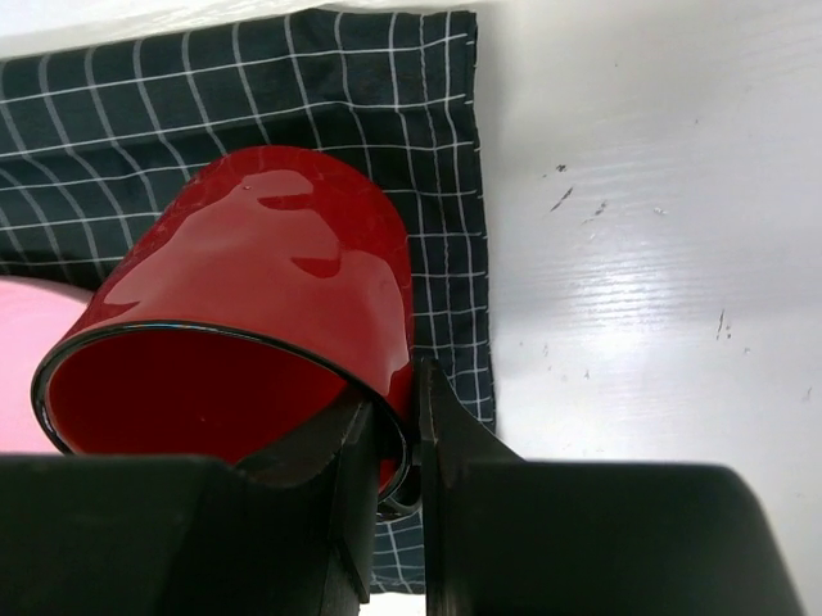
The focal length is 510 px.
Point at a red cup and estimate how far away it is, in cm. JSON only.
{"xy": [261, 300], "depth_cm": 9.9}
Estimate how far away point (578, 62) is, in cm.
16.1
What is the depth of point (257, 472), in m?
0.069
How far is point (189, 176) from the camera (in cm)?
18.3
